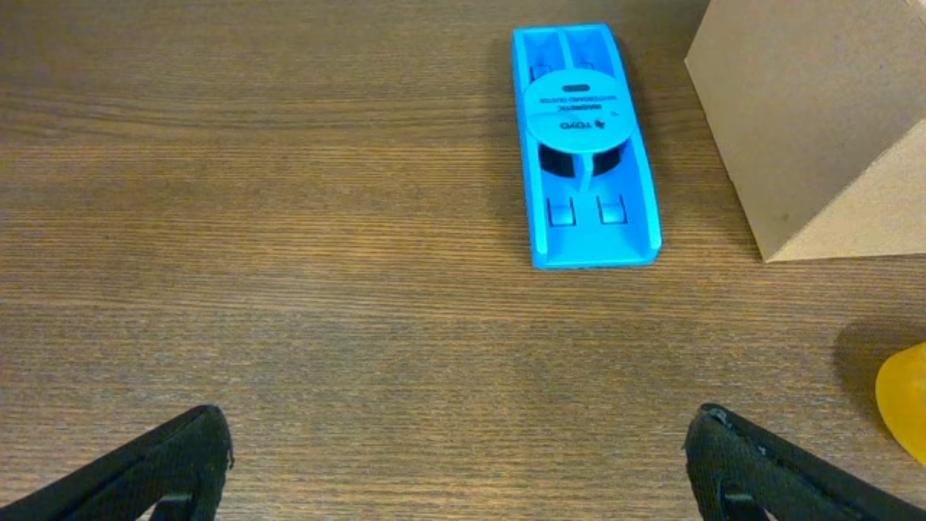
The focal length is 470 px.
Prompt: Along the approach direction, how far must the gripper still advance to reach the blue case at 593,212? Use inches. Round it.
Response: 5

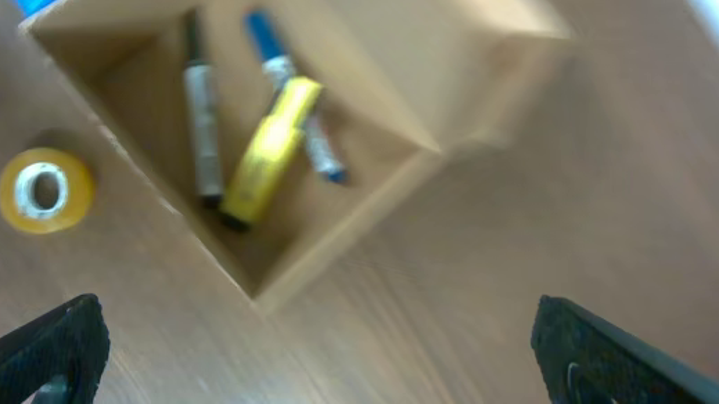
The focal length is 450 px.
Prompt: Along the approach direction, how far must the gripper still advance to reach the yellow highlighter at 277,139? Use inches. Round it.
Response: 9

